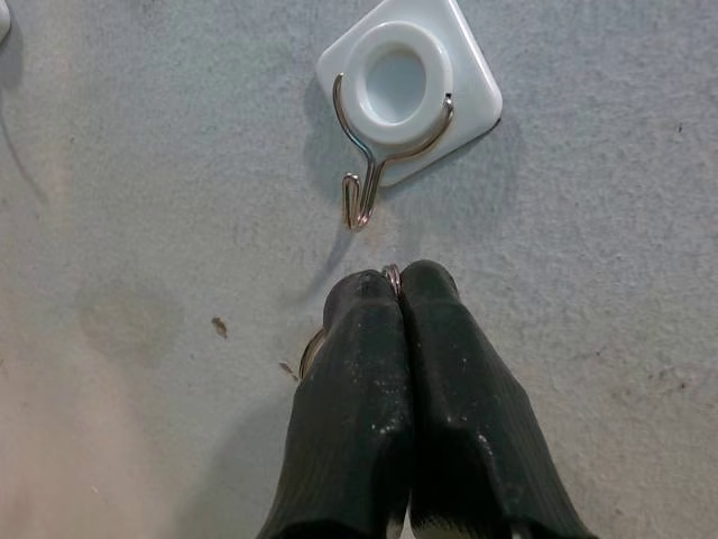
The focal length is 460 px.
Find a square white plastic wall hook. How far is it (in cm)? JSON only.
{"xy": [410, 55], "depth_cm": 11.2}
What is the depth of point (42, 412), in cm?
28.2
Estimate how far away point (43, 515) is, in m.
0.321
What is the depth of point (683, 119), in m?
0.095
